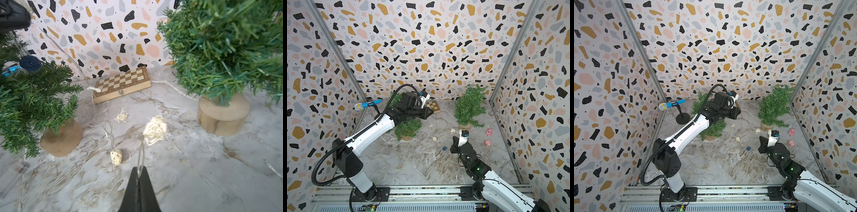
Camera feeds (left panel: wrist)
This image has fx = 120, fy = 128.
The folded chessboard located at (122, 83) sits 48 cm from the camera.
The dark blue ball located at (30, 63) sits 23 cm from the camera.
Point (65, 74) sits 33 cm from the camera.
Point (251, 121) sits 27 cm from the camera.
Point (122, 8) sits 46 cm from the camera.
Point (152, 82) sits 48 cm from the camera.
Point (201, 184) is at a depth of 22 cm.
